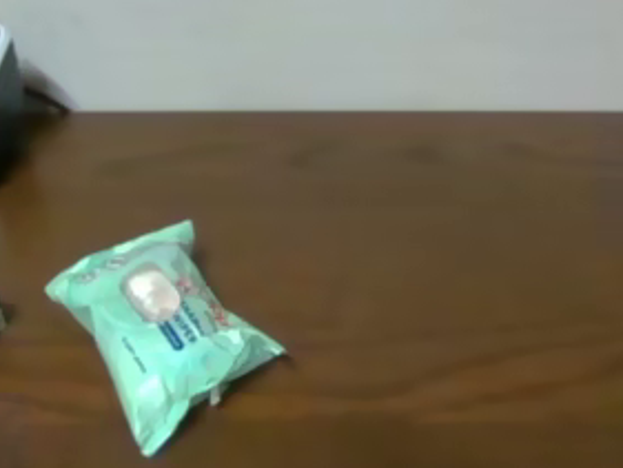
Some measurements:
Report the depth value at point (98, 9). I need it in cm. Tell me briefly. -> From the lens, point (98, 9) is about 56.1 centimetres away.
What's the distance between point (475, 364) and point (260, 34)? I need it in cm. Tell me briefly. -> Point (475, 364) and point (260, 34) sit about 34.0 centimetres from each other.
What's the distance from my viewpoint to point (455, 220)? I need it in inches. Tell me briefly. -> In this image, the depth of point (455, 220) is roughly 18.2 inches.
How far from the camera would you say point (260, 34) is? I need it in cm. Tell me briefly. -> From the lens, point (260, 34) is about 57.5 centimetres away.
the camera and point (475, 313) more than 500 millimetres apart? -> No
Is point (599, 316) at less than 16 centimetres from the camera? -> No
